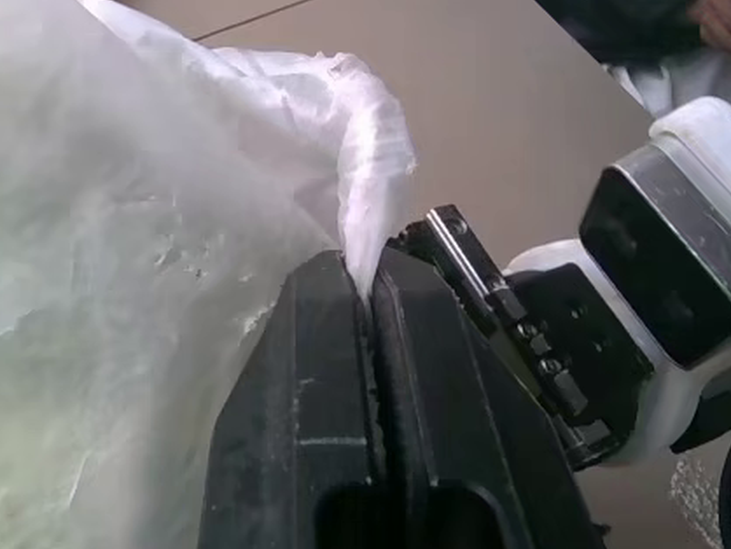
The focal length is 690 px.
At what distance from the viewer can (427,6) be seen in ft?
1.475

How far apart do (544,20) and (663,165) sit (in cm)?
51.5

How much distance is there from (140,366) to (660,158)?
117 millimetres

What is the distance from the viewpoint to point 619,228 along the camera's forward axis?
0.156 meters

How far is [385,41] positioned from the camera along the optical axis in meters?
0.383

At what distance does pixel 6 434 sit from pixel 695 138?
0.138 meters

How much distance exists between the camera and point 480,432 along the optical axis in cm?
6.5

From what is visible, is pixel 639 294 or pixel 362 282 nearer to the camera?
pixel 362 282

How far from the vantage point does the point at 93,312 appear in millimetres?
83

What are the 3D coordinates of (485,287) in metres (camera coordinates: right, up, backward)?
(0.026, -0.003, -0.153)

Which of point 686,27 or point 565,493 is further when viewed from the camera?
point 686,27

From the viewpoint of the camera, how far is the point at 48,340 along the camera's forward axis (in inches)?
3.16

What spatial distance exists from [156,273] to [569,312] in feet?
0.328

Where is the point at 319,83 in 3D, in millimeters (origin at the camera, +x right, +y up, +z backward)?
(-8, 32, -113)

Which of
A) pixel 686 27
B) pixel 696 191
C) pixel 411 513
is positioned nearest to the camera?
pixel 411 513

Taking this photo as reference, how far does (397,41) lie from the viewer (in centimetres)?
39.2

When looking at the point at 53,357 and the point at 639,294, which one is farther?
the point at 639,294

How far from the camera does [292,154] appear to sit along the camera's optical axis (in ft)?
0.349

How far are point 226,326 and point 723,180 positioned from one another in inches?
4.23

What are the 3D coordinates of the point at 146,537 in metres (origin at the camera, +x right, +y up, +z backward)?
(-0.026, -0.031, -0.080)

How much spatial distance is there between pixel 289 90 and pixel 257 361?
0.054 metres

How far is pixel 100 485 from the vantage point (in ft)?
0.258

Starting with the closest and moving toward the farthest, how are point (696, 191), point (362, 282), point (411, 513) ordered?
point (411, 513), point (362, 282), point (696, 191)
